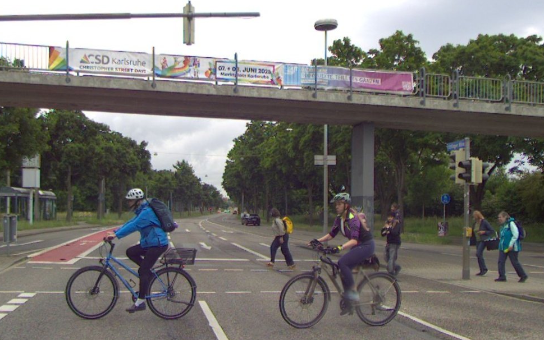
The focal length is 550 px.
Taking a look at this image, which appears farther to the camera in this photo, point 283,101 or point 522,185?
point 522,185

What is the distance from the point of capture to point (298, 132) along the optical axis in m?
48.8

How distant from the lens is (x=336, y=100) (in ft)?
68.1

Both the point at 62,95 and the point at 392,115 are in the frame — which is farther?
the point at 392,115

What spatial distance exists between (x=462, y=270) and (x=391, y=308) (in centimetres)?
690

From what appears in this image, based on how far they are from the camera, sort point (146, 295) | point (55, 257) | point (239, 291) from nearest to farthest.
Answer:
point (146, 295) → point (239, 291) → point (55, 257)

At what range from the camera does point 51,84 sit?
1827 centimetres

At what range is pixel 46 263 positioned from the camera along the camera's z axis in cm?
1327

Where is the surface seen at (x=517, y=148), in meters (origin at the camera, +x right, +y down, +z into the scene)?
(13.10, -1.07, 31.64)

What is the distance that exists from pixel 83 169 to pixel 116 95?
32.2 meters

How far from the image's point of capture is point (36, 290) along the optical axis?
29.9 feet

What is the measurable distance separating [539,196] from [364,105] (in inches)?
1254

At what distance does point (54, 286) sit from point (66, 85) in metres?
10.5

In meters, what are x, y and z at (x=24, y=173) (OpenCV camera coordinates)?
(-18.43, 0.21, 39.56)

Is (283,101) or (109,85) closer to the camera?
(109,85)

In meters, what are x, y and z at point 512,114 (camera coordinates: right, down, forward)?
(9.32, -2.03, 23.07)

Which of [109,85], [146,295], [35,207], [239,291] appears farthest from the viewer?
[35,207]

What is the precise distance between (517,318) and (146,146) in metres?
63.0

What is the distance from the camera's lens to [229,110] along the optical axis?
2085 cm

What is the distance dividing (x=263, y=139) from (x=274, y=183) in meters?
7.69

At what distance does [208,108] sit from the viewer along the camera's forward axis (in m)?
20.4

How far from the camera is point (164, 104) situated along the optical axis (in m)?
19.8

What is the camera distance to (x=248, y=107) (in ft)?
67.9
